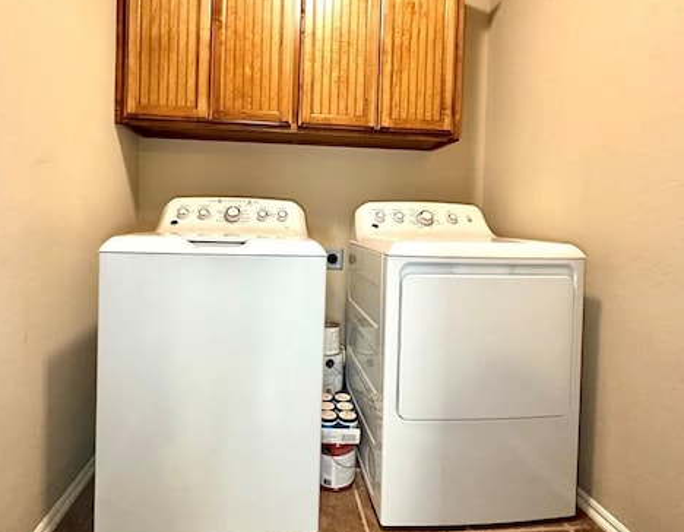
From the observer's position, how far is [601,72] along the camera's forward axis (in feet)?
4.50

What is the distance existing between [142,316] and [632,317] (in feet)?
4.58

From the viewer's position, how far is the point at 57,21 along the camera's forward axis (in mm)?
1140

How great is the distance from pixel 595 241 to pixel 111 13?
194 cm

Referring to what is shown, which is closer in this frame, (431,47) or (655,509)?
(655,509)

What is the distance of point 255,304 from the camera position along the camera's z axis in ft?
3.84

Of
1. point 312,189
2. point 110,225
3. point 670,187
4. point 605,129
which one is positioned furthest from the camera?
point 312,189

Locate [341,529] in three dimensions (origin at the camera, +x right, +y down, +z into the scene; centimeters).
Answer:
(-1, 79, 136)

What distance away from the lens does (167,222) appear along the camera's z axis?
171cm

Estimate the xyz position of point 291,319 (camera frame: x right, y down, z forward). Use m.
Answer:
(-0.14, 0.14, 1.19)

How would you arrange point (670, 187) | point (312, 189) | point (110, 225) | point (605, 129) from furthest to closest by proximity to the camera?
1. point (312, 189)
2. point (110, 225)
3. point (605, 129)
4. point (670, 187)

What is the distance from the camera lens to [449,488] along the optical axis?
1351mm

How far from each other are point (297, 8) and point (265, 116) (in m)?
0.46

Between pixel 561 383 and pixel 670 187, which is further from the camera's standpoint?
pixel 561 383

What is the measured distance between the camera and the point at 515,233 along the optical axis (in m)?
1.94

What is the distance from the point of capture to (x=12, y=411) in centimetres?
106

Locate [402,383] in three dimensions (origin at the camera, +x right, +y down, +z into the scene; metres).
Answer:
(0.17, 0.34, 1.29)

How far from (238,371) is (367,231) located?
91 centimetres

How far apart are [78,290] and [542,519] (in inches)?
65.8

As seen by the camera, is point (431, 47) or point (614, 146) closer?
point (614, 146)

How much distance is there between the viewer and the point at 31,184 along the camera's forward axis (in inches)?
42.1

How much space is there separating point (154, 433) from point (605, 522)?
1.38 meters

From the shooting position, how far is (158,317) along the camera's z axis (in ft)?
3.72
